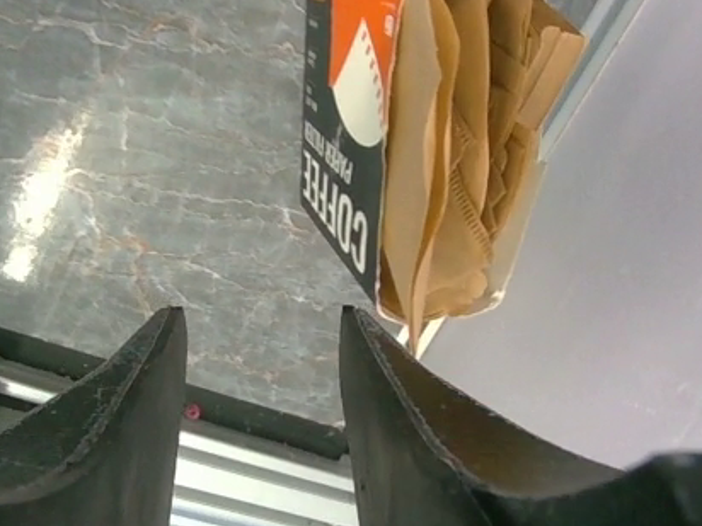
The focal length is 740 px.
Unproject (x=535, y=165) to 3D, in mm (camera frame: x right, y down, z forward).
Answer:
(70, -38, 290)

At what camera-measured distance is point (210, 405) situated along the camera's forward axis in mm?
464

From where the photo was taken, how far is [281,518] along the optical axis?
1.685 ft

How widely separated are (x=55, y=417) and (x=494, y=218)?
0.21 metres

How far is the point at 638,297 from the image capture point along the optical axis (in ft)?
1.35

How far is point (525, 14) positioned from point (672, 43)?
0.23m

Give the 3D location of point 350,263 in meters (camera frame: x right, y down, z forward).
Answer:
(-0.001, 0.000, 0.339)

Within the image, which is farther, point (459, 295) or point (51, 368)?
point (51, 368)

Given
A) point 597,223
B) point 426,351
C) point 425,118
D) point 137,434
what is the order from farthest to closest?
point 426,351 → point 597,223 → point 425,118 → point 137,434

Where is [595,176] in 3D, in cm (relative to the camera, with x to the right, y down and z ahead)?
(14.6, -5.3, 46.1)

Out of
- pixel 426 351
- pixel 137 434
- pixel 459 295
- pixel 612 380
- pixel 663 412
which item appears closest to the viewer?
pixel 137 434

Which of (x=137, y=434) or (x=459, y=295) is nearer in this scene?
(x=137, y=434)

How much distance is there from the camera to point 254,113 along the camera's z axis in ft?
1.28

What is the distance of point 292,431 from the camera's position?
0.50 m

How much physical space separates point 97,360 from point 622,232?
0.31m

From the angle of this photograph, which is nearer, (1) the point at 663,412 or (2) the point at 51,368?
(1) the point at 663,412

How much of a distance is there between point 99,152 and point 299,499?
10.97 inches

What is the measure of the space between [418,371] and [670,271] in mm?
331

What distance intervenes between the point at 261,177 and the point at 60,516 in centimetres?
35.6

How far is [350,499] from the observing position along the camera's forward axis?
52.7 centimetres

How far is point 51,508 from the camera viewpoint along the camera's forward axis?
57 millimetres

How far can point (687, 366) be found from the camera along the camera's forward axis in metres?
0.37

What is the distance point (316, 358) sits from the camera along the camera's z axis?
1.537 feet
